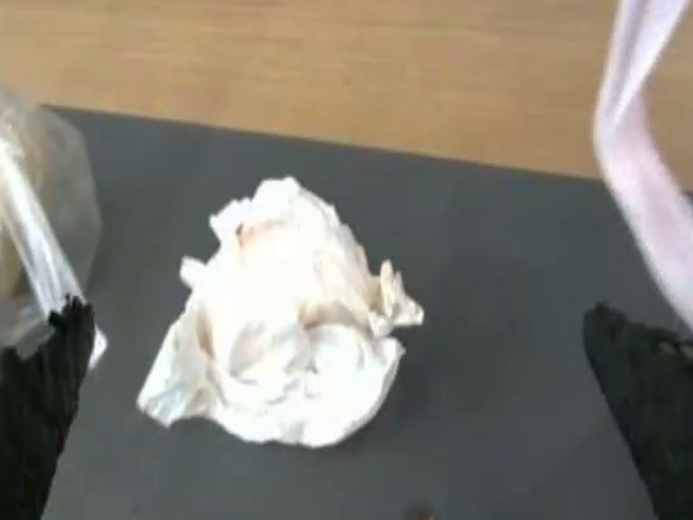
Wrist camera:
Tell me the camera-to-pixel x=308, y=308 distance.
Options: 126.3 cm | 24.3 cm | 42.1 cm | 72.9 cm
24.3 cm

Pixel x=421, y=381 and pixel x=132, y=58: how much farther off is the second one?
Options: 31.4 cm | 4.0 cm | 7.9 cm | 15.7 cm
15.7 cm

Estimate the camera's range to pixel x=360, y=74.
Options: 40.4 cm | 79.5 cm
40.4 cm

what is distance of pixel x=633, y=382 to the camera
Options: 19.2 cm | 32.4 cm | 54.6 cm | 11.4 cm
11.4 cm

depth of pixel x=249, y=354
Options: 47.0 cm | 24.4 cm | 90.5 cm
24.4 cm

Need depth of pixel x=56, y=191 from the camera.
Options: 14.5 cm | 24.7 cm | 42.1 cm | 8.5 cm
24.7 cm

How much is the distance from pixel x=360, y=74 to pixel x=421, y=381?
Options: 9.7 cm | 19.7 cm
19.7 cm

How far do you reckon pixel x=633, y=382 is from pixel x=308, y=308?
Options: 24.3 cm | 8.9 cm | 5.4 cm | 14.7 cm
14.7 cm

